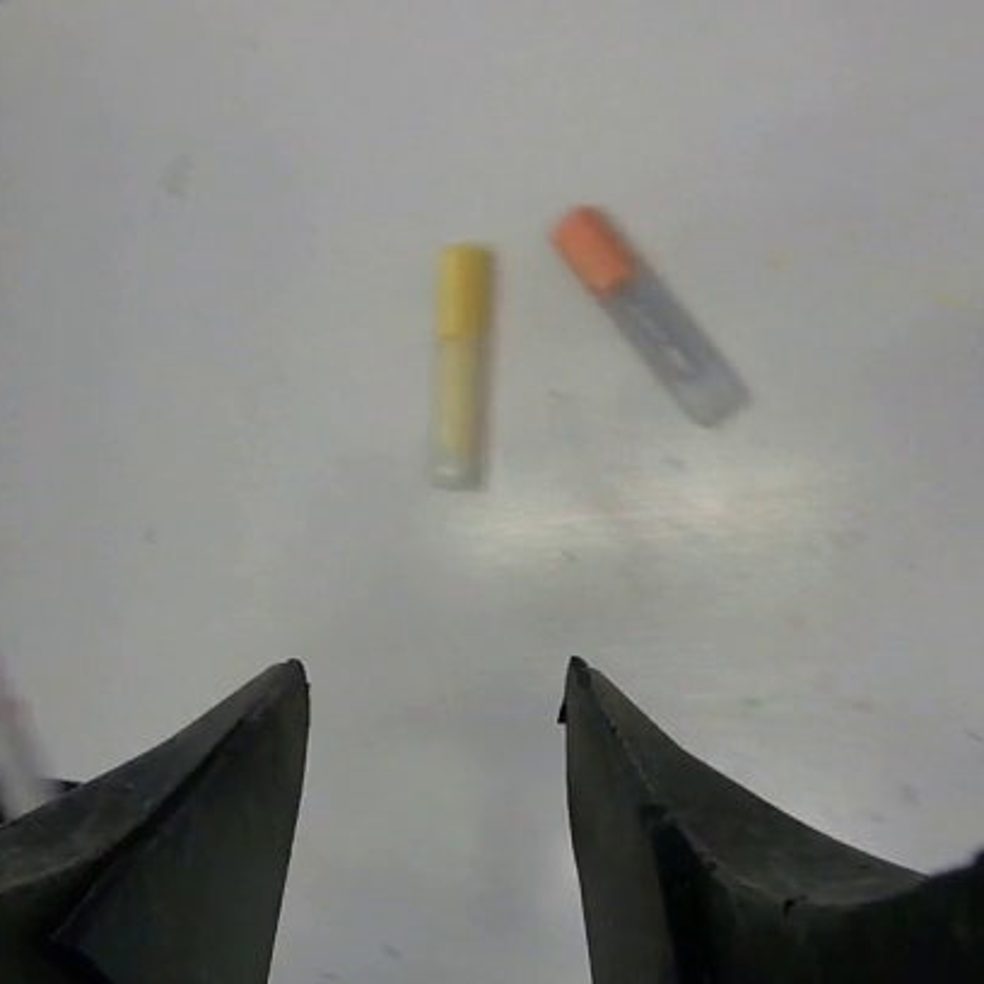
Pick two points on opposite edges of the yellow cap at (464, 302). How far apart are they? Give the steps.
Real size ≈ 4.3 cm
Edges: (464, 244), (464, 334)
Size in pixels = 334 − 244 = 90 px
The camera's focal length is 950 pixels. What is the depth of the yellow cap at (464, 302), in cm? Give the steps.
Depth = focal length × real size ÷ size in pixels = 950 × 4.3 ÷ 90 = 45.4 cm
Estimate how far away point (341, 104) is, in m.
0.513
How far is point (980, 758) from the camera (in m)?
0.355
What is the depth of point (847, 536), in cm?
38.1
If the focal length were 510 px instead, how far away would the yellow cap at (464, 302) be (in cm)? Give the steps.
Depth = focal length × real size ÷ size in pixels = 510 × 4.3 ÷ 90 = 24.4 cm
